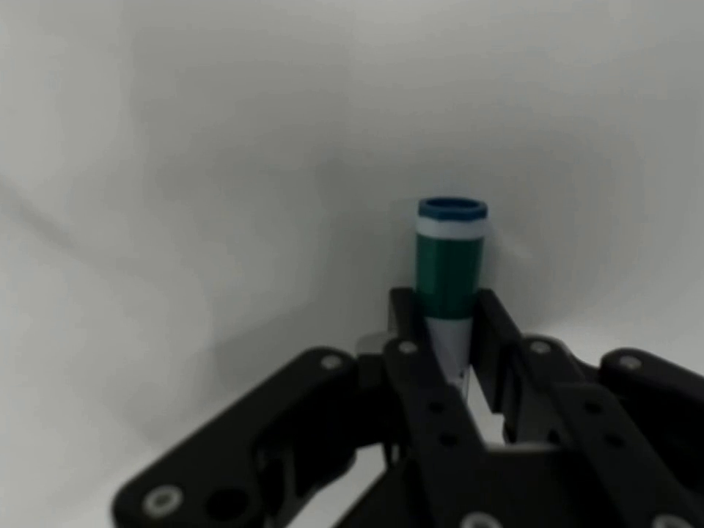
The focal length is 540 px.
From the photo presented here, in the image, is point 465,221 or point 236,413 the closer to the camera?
point 236,413

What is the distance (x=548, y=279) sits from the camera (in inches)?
6.90

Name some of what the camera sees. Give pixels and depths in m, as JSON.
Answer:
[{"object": "marker", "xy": [449, 276], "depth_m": 0.153}]

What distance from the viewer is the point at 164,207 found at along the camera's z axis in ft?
0.534

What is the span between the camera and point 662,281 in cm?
17.7

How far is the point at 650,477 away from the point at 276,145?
4.79 inches

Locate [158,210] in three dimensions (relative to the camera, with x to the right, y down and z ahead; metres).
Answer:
(-0.059, -0.016, 0.163)

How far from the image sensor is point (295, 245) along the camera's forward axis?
169mm

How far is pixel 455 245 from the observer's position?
0.150 metres

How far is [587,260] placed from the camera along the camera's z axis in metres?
0.173

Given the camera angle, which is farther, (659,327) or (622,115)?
(659,327)

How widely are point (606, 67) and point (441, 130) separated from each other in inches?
1.92

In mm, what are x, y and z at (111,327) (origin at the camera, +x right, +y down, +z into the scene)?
(-79, 21, 175)

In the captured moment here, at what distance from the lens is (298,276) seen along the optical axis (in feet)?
0.564

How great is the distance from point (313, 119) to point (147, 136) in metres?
0.049

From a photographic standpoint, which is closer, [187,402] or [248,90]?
[248,90]

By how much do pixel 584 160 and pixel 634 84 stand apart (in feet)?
0.079

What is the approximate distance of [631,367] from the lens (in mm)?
119
